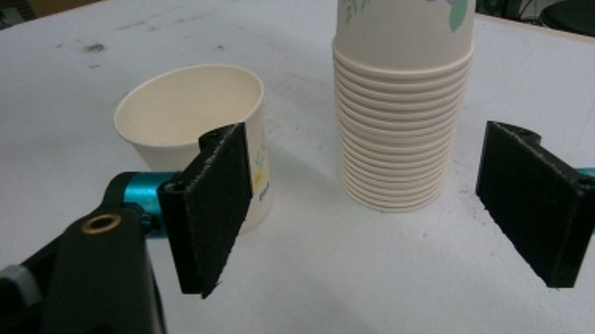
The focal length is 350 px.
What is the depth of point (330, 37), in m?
0.413
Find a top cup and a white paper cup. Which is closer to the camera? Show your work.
Top cup: pixel (406, 11), depth ≈ 13.9 cm
White paper cup: pixel (202, 97), depth ≈ 20.2 cm
Compare the depths: 13.9 < 20.2
Closer to the camera: top cup
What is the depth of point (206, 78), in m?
0.197
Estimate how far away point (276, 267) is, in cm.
18.9
